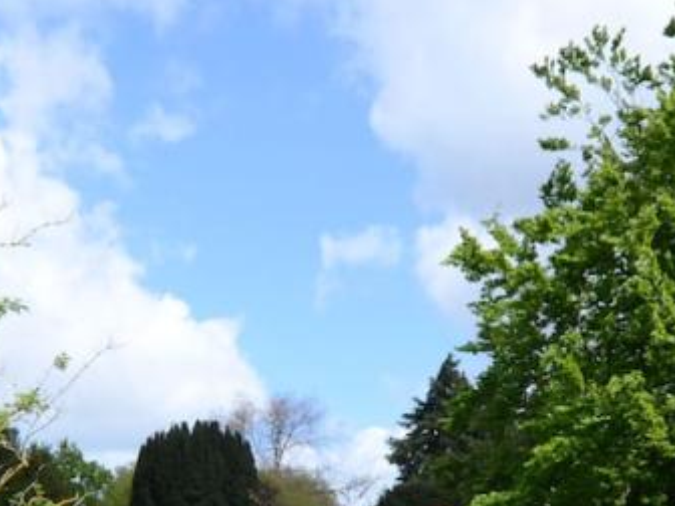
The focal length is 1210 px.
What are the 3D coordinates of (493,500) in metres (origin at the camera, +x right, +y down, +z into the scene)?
(3.15, 5.06, 24.71)

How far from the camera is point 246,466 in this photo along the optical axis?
2481 inches

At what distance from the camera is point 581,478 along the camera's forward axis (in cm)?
2347

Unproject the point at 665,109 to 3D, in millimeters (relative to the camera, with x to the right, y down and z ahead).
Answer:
(6349, -2735, 24908)

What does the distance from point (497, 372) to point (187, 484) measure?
3533 cm

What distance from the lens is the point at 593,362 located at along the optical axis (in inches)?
992

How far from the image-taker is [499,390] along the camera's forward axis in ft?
89.2

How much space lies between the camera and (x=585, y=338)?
25.4 m

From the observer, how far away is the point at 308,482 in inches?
2759

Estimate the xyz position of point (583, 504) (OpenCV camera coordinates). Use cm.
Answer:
(487, 505, 2439)

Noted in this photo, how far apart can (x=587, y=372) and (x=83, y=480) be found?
45873mm

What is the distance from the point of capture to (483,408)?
1091 inches

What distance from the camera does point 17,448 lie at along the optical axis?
12.1 metres

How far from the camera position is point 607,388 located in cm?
2251
